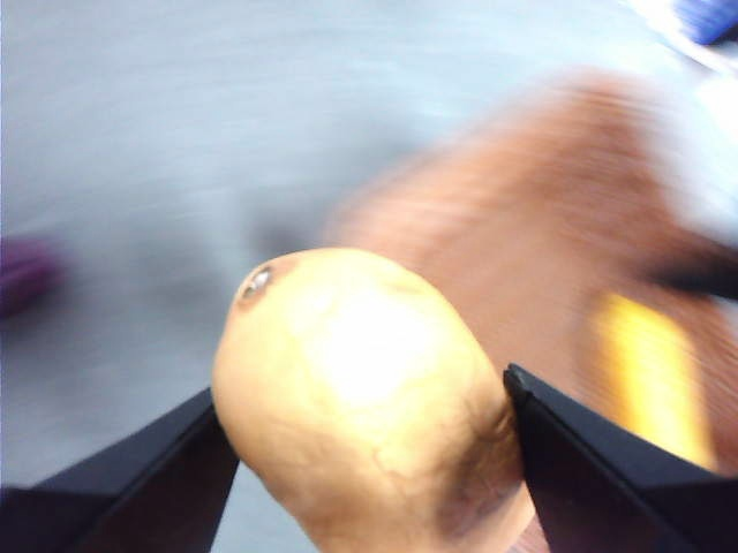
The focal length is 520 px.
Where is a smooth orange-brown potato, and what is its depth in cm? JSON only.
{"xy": [360, 396], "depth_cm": 9.1}
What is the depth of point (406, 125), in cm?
48.9
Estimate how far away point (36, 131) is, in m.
0.34
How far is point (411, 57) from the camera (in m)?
0.53
